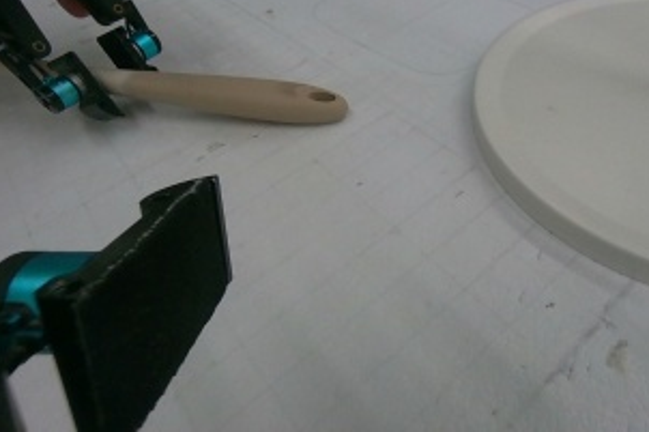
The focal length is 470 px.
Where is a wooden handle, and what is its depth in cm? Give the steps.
Location: (261, 99)
Edges: (105, 85), (347, 107)
Apparent size = sqrt((347 - 105)^2 + (107 - 85)^2) = 243 px
True size: about 13.1 cm
Distance from the camera = focal length * true size / apparent size = 470 * 13.1 / 243 = 25.3 cm
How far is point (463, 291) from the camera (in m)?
0.165
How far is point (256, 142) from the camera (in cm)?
23.5
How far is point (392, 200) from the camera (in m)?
0.198
